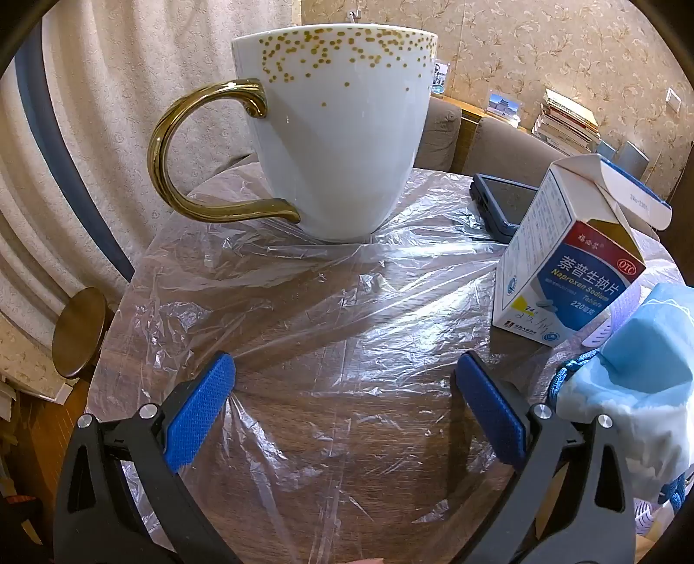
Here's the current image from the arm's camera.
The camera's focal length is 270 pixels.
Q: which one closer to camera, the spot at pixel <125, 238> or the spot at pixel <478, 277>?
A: the spot at pixel <478, 277>
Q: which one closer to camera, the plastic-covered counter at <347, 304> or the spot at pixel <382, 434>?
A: the spot at pixel <382, 434>
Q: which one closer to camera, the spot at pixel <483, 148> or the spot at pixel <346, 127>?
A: the spot at pixel <346, 127>
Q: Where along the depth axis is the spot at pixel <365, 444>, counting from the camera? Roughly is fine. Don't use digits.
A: nine centimetres
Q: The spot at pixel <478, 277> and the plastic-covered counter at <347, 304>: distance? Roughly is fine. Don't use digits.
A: eight centimetres
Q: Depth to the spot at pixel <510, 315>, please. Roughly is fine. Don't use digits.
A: eleven centimetres
